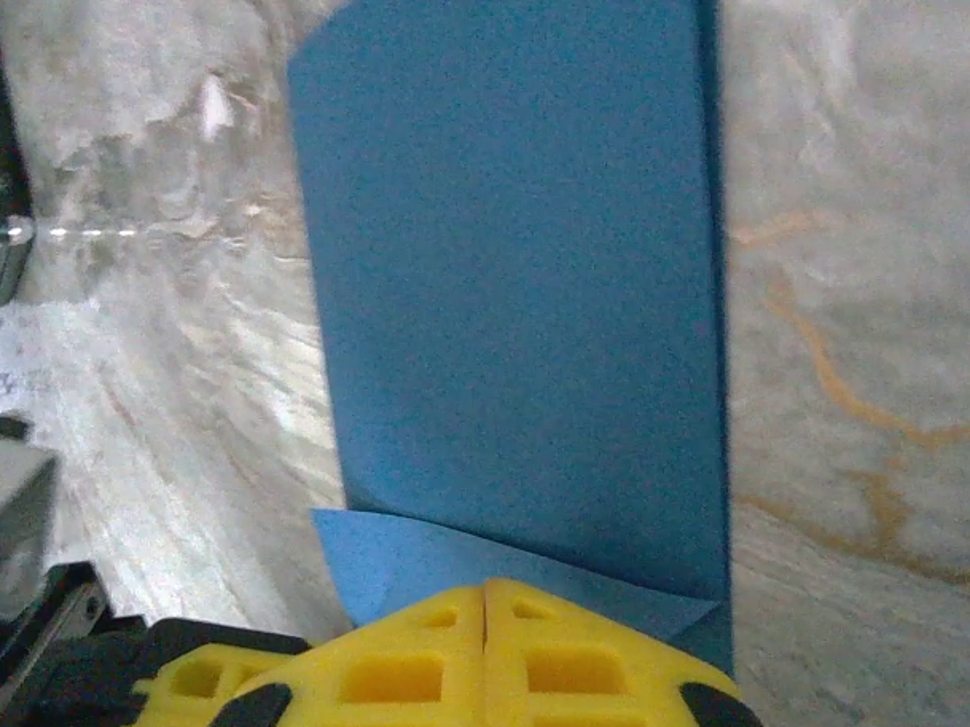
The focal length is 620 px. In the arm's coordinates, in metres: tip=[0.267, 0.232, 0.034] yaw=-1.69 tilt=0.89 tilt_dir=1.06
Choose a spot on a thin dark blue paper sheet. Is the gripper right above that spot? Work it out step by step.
Thin dark blue paper sheet: at (510, 174)
Where the gripper would land: (536, 590)
Gap right in the picture ≈ -0.004 m
Gap up in the picture ≈ 0.065 m
Picture right, in the arm's axes = (cos(yaw), sin(yaw)) = (cos(-1.69), sin(-1.69)) = (-0.119, -0.993)
Picture up, in the arm's axes = (-sin(yaw), cos(yaw)) = (0.993, -0.119)
Move = gap right × picture right + gap up × picture up = -0.004 × (-0.119, -0.993) + 0.065 × (0.993, -0.119) = (0.065, -0.004) m
Goal = tip + move = (0.267, 0.232) + (0.065, -0.004) = (0.332, 0.228) m
Length of the move = √(0.065² + (-0.004)²) = 0.065 m
Lined up (within 0.02 m)? 0.065 ≥ 0.02, so no
